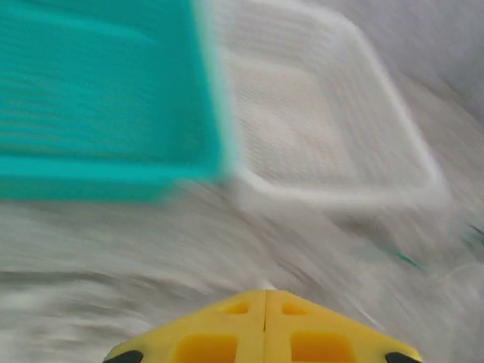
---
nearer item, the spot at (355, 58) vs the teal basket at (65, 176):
teal basket at (65, 176)
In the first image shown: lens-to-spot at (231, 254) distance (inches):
16
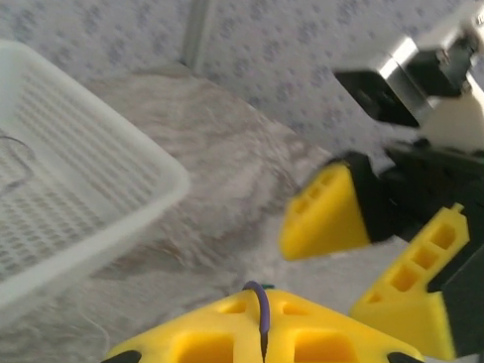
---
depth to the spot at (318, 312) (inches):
3
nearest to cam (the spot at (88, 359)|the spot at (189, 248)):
spot at (88, 359)
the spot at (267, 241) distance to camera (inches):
20
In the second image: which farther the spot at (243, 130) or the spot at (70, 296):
spot at (243, 130)
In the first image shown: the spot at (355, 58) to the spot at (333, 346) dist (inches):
23
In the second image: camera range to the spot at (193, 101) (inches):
29
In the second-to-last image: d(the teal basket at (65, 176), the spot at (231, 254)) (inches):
8
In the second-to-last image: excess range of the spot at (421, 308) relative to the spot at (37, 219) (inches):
4
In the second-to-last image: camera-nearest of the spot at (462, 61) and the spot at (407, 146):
spot at (407, 146)
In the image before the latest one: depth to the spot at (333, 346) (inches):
3
